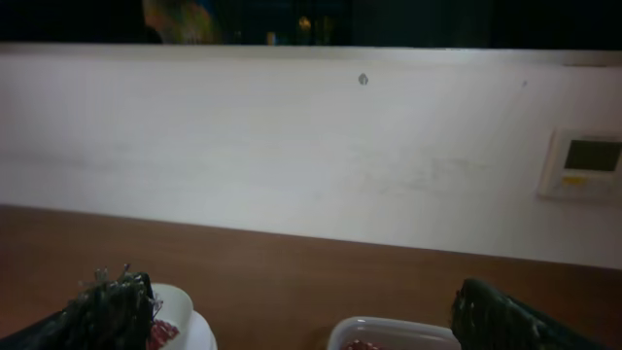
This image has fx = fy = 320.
**Based on the hand-eye camera, up or down to aim at the bowl at (176, 311)?**
Down.

**Quick check: fingertips to the bowl at (176, 311), along the approach axis, how far (m)?**
0.203 m.

**Is the bowl at (176, 311) found on the right side of the jaws from the camera's view?**
No.

